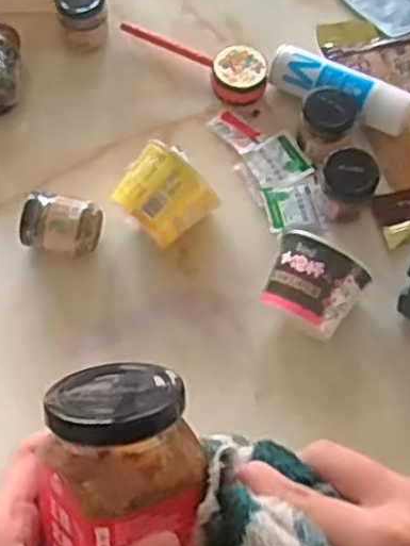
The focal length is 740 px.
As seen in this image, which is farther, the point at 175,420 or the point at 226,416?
the point at 226,416

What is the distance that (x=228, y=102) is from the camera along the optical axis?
2.768ft

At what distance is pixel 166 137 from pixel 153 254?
5.78 inches

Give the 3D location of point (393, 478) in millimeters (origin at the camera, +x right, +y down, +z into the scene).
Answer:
(78, 84, 314)

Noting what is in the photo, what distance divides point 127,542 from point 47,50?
0.681 metres

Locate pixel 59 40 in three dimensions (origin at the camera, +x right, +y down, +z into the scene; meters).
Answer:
(-0.173, -0.274, 0.853)

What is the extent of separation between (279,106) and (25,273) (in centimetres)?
34.5

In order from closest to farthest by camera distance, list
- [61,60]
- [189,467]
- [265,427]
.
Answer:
[189,467], [265,427], [61,60]

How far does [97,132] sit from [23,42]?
0.143 meters

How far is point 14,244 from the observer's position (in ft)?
2.519

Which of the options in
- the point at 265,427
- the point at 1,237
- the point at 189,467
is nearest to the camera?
the point at 189,467

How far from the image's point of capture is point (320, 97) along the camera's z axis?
770mm

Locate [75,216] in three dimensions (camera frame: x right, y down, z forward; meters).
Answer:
(-0.128, -0.056, 0.731)

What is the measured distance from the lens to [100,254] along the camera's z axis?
0.774 metres

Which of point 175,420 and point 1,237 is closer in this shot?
point 175,420

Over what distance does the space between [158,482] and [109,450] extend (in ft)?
0.075

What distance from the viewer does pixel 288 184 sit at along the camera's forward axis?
810mm

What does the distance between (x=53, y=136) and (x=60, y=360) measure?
0.261 meters

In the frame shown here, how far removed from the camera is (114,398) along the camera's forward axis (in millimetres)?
318

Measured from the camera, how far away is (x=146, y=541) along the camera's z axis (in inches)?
11.73

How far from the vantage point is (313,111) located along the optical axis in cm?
77.1

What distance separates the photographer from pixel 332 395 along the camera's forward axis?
715mm
